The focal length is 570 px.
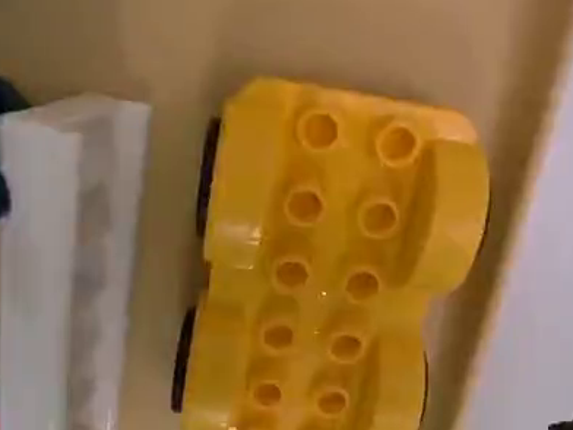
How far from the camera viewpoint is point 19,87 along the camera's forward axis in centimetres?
13.7

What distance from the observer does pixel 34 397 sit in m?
0.121

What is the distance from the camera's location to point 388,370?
134mm

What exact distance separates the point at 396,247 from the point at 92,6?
8.8 centimetres

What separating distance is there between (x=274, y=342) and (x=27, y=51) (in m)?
0.090

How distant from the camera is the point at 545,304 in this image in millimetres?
162

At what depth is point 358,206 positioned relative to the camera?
0.122 meters

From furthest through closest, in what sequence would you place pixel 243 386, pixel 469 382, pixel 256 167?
pixel 469 382
pixel 243 386
pixel 256 167

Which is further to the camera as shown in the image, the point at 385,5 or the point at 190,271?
the point at 190,271

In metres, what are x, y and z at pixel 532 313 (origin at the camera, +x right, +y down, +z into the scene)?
(0.070, 0.028, 0.163)

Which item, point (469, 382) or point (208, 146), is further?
point (469, 382)

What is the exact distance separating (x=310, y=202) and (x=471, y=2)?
5.9cm

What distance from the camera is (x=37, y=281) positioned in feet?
0.365

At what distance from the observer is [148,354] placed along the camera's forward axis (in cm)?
16.2

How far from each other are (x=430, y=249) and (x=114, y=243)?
0.258ft

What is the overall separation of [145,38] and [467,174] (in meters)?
0.078

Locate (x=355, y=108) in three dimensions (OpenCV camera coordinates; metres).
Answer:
(0.014, -0.022, 0.119)

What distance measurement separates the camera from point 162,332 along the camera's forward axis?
16.0 centimetres

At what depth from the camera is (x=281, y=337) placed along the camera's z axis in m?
0.136

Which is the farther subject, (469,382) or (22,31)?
(469,382)

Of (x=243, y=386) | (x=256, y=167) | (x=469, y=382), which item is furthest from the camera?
(x=469, y=382)

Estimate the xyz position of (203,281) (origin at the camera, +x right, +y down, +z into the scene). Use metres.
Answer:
(-0.023, 0.018, 0.155)

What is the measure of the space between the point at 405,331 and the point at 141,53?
0.091 meters
